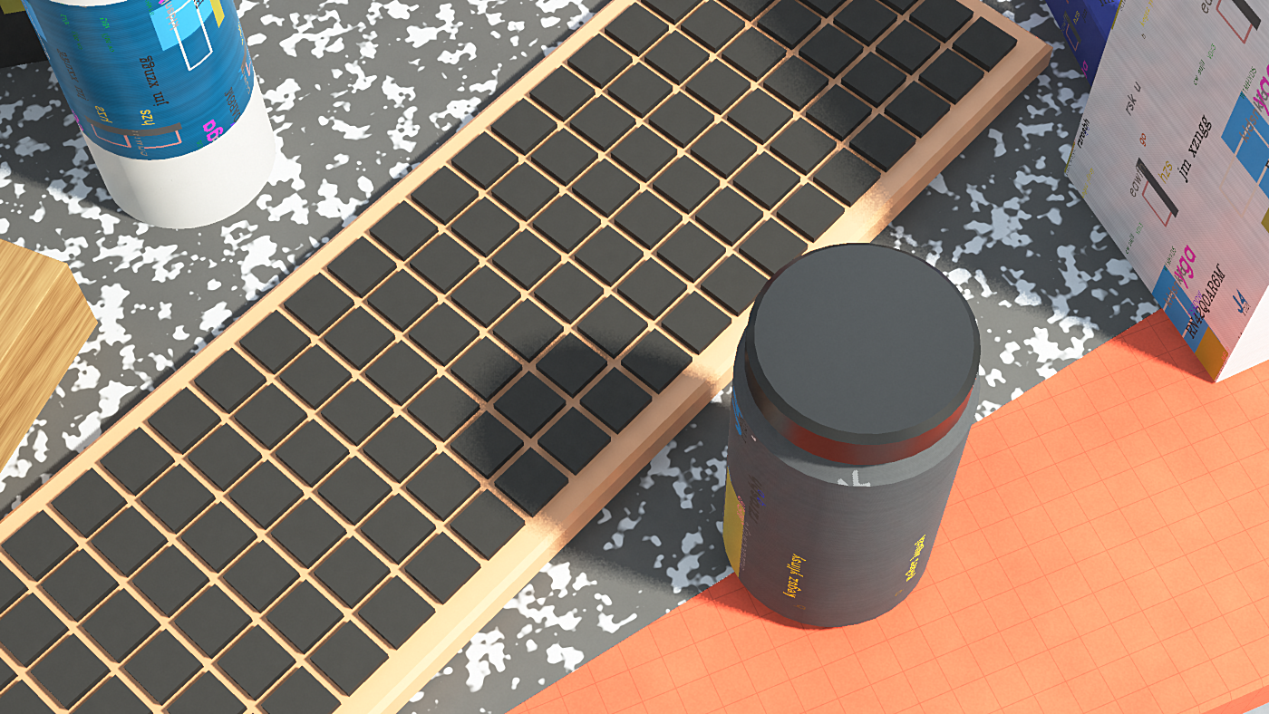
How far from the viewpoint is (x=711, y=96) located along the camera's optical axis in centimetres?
63.2

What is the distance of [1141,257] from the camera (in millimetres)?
606

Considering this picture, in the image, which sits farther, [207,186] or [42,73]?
[42,73]

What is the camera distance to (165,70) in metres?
0.558

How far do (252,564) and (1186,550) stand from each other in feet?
0.930

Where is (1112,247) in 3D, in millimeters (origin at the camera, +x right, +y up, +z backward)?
(161, 37, -620)

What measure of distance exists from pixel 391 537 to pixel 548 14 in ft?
0.721

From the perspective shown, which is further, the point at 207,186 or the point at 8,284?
the point at 207,186

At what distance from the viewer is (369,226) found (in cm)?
61.0

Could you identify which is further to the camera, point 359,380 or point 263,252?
point 263,252

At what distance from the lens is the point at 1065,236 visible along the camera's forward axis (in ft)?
2.040

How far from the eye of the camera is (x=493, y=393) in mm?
577

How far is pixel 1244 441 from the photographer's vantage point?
584mm

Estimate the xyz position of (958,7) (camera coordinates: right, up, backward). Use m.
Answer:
(0.114, 0.123, -0.650)

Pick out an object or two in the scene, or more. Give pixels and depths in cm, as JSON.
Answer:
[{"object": "jar", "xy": [847, 430], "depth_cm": 44.9}]

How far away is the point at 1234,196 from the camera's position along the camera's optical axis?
21.25 inches

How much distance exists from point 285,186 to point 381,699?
0.196 meters

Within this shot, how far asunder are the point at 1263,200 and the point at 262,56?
348 millimetres
